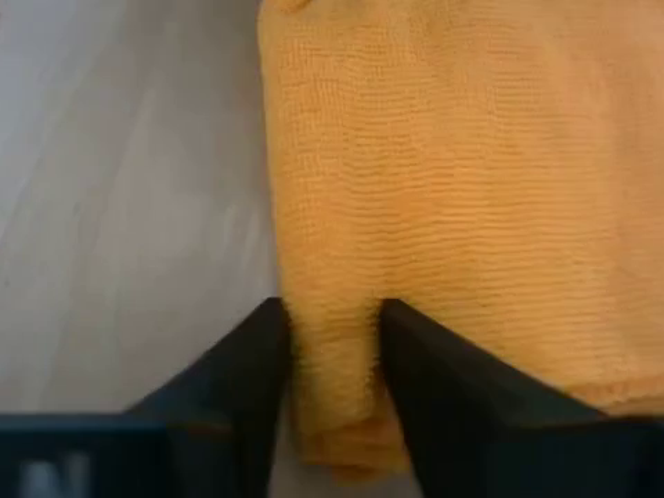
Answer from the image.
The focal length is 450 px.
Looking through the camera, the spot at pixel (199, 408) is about 6 cm away.
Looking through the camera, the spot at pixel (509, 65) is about 13 cm away.
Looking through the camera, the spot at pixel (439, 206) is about 11 cm away.
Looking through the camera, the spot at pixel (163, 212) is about 10 cm away.
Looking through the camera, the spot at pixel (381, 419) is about 10 cm away.
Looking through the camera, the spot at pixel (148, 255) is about 10 cm away.
